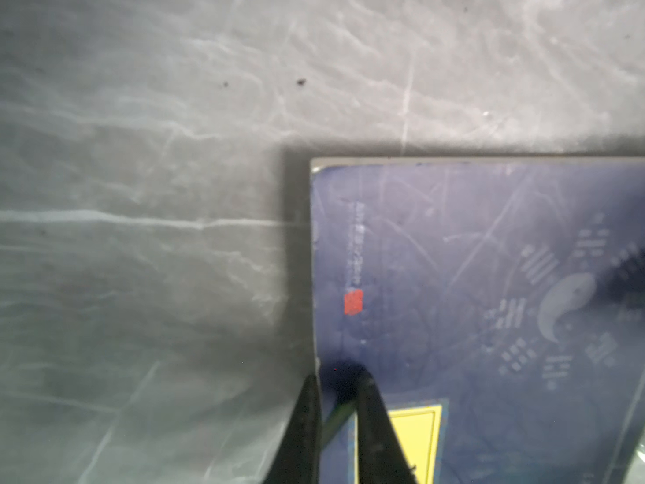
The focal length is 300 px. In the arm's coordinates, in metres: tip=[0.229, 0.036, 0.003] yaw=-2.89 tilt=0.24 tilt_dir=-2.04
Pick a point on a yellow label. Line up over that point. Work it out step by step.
Yellow label: at (416, 422)
Going straight down, the gripper lands at: (344, 388)
Error right in the image: about 0.019 m
Error up in the image: about -0.002 m
Image right, in the arm's axes = (cos(yaw), sin(yaw)) = (cos(-2.89), sin(-2.89)) = (-0.969, -0.249)
Image up, in the arm's axes = (-sin(yaw), cos(yaw)) = (0.249, -0.969)
Move = error right * image right + error up * image up = 0.019 * (-0.969, -0.249) + (-0.002) * (0.249, -0.969) = (-0.019, -0.003) m
Target = tip + move = (0.229, 0.036) + (-0.019, -0.003) = (0.210, 0.033) m
Length of the move = sqrt((-0.019)^2 + (-0.003)^2) = 0.019 m
Lined up before moving (within 0.02 m)? 0.019 < 0.02, so yes
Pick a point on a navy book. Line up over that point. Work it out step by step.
Navy book: at (506, 279)
Going straight down, the gripper lands at: (344, 388)
Error right in the image: about 0.043 m
Error up in the image: about 0.039 m
Image right, in the arm's axes = (cos(yaw), sin(yaw)) = (cos(-2.89), sin(-2.89)) = (-0.969, -0.249)
Image up, in the arm's axes = (-sin(yaw), cos(yaw)) = (0.249, -0.969)
Move = error right * image right + error up * image up = 0.043 * (-0.969, -0.249) + 0.039 * (0.249, -0.969) = (-0.032, -0.048) m
Target = tip + move = (0.229, 0.036) + (-0.032, -0.048) = (0.197, -0.012) m
Length of the move = sqrt((-0.032)^2 + (-0.048)^2) = 0.058 m
Lined up before moving (within 0.02 m)? 0.058 >= 0.02, so no
